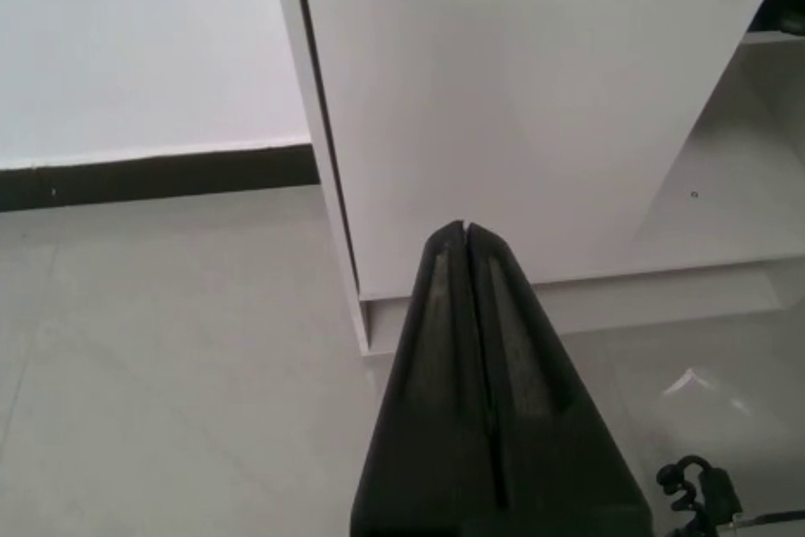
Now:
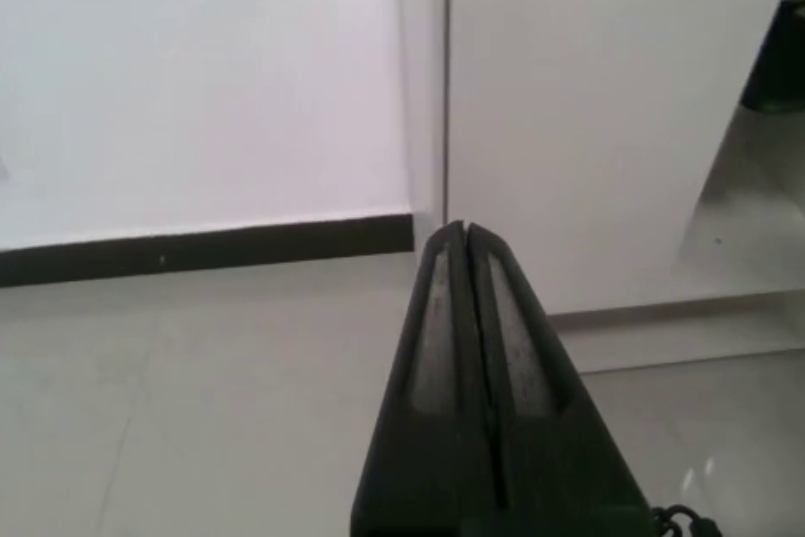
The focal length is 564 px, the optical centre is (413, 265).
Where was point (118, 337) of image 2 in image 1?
[3, 286]
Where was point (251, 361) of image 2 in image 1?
[153, 317]
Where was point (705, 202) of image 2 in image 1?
[686, 143]
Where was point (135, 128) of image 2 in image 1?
out of view
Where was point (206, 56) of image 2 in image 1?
out of view
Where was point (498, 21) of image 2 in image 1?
out of view
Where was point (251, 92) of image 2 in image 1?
out of view
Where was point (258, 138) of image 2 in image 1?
[138, 53]
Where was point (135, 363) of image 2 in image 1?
[23, 318]
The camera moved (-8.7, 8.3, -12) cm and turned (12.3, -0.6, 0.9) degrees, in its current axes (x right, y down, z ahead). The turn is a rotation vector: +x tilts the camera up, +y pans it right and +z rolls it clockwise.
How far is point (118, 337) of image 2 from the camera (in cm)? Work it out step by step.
Same point in image 1: (3, 286)
Lens distortion: small
With the camera's turn undone = (3, 286) rotated by (-12.3, 0.6, -0.9) degrees = (0, 416)
Disparity in x = 0 − 118 = -118 px
Pixels from centre = 0 − 413 = -413 px
Depth = (focal length × move right − pixels from centre × move ahead) ÷ disparity = (564 × (-8.7) − (-413) × (-12)) ÷ (-118) = (-4906.8 − 4956) ÷ (-118) = -9862.8 ÷ (-118) = 83.6 cm
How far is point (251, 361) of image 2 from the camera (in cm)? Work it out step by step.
Same point in image 1: (153, 317)
Lens distortion: small
With the camera's turn undone = (153, 317) rotated by (-12.3, 0.6, -0.9) degrees = (150, 447)
Disparity in x = 150 − 251 = -101 px
Pixels from centre = 150 − 413 = -263 px
Depth = (focal length × move right − pixels from centre × move ahead) ÷ disparity = (564 × (-8.7) − (-263) × (-12)) ÷ (-101) = (-4906.8 − 3156) ÷ (-101) = -8062.8 ÷ (-101) = 79.8 cm
